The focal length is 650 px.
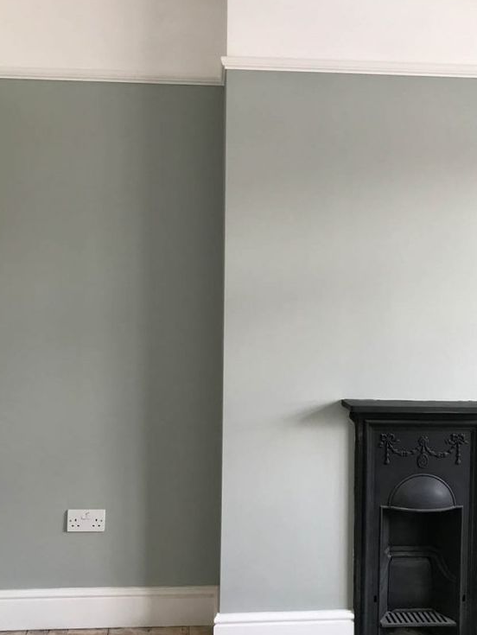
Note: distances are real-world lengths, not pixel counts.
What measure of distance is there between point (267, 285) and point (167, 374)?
0.57 m

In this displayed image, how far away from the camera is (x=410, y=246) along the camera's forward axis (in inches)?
97.7

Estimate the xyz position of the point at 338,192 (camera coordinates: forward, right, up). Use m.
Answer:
(2.45, 0.38, 0.47)

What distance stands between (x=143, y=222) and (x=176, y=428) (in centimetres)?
85

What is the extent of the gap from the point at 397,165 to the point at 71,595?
7.00 ft

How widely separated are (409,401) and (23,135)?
6.01 feet

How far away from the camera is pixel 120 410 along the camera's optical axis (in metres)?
2.62

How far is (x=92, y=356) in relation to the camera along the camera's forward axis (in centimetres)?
260

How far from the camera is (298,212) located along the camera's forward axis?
2436 mm

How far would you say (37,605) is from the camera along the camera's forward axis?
2585 mm

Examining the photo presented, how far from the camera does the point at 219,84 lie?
2.61 meters

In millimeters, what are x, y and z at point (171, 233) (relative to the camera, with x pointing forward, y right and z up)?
(2619, -272, 341)

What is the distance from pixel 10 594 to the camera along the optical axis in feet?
8.44

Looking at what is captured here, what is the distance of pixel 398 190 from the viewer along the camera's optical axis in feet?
8.11

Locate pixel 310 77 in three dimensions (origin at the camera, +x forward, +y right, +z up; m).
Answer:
(2.43, 0.27, 0.90)

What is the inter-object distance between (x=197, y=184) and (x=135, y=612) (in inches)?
69.2

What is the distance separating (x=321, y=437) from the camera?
2464 millimetres

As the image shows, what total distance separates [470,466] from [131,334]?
1.41 meters
